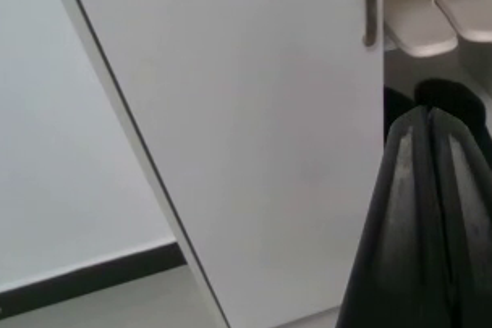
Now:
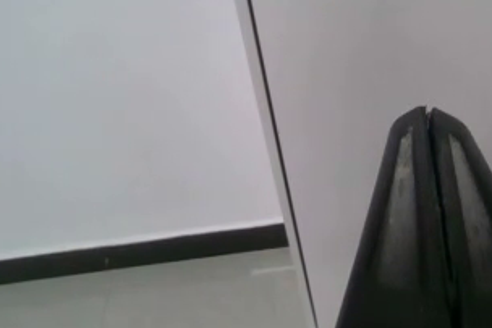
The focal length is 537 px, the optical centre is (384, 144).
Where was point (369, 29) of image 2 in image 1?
[214, 25]
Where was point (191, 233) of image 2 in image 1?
[92, 265]
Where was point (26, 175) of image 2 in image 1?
out of view
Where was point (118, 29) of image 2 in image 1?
out of view
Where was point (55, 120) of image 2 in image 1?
out of view
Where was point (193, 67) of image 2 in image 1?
[61, 91]
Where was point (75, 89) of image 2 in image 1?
out of view
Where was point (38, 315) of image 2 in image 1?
out of view
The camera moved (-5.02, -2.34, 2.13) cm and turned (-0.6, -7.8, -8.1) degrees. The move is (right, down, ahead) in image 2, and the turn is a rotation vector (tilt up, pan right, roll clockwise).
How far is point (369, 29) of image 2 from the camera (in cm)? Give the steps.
Match in image 1: (214, 25)
Lens distortion: small
With the camera's turn undone = (214, 25) rotated by (0.6, 7.8, 8.1) degrees = (309, 6)
Shift in x = 309 - 369 = -60 px
Pixels from centre = 309 - 384 = -75 px
Depth = (focal length · move right - pixels from centre · move ahead) / shift = (537 · (-5.02) - (-75) · 2.13) / (-60) = (-2695.74 - (-159.75)) / (-60) = -2535.99 / (-60) = 42.3 cm
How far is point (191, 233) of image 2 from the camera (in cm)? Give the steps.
Match in image 1: (92, 265)
Lens distortion: small
With the camera's turn undone = (92, 265) rotated by (0.6, 7.8, 8.1) degrees = (168, 217)
Shift in x = 168 - 191 = -23 px
Pixels from centre = 168 - 384 = -216 px
Depth = (focal length · move right - pixels from centre · move ahead) / shift = (537 · (-5.02) - (-216) · 2.13) / (-23) = (-2695.74 - (-460.08)) / (-23) = -2235.66 / (-23) = 97.2 cm
